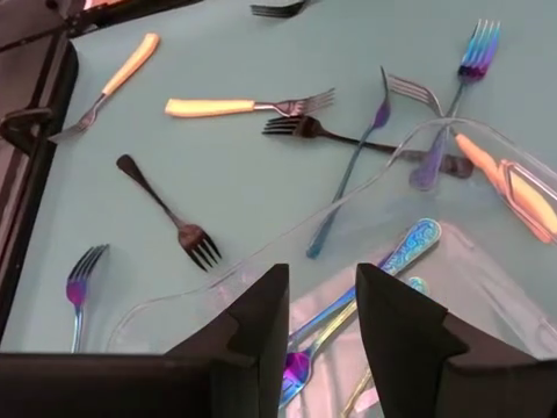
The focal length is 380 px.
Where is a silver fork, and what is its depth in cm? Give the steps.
Position in the image: (181, 108)
Opposite edges: (165, 112), (332, 101)
Size in pixels = sqrt((332 - 165)**2 + (112 - 101)**2) = 167 px
True size ~ 19.3 cm
Distance = focal length * true size / size in pixels = 380 * 19.3 / 167 = 43.9 cm
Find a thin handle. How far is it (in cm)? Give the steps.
Position in the image: (145, 50)
Opposite edges: (107, 96), (156, 35)
Size in pixels = sqrt((156 - 107)**2 + (96 - 35)**2) = 78 px
True size ~ 10.8 cm
Distance = focal length * true size / size in pixels = 380 * 10.8 / 78 = 52.6 cm
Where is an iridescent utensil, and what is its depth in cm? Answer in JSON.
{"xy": [384, 108], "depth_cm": 36.5}
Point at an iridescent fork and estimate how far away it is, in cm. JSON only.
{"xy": [485, 36], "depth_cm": 36.6}
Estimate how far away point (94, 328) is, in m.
0.335
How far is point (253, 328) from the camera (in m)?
0.066
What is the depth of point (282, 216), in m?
0.339
